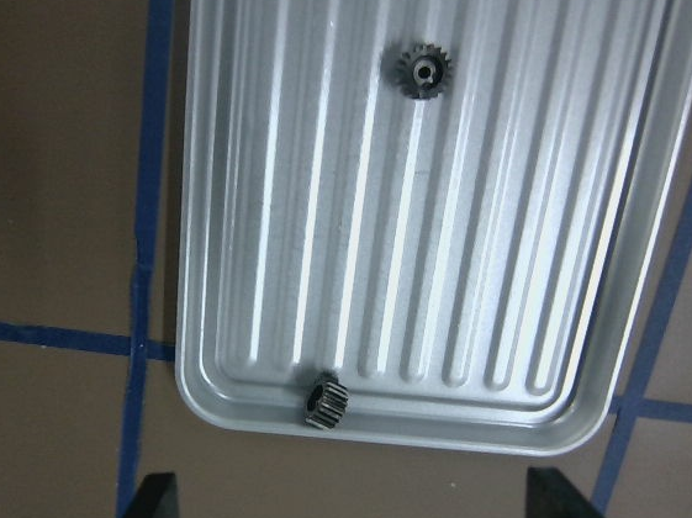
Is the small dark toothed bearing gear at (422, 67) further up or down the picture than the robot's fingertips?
up
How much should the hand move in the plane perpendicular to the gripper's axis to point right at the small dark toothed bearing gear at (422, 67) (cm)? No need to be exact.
right: 3 centimetres and up: 13 centimetres
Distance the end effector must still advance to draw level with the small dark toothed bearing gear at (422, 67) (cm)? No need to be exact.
approximately 8 centimetres
